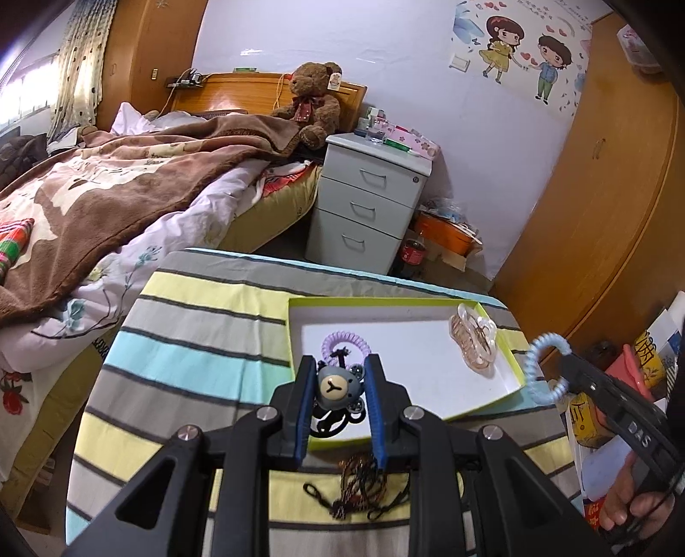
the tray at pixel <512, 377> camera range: 280 mm
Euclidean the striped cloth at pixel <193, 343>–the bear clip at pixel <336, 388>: 195 mm
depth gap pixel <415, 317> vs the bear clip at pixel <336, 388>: 233 mm
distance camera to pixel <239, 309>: 283 mm
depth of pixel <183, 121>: 1048 mm
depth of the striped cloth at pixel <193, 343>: 234 mm
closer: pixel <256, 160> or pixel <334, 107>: Pixel <256, 160>
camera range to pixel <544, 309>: 743 mm
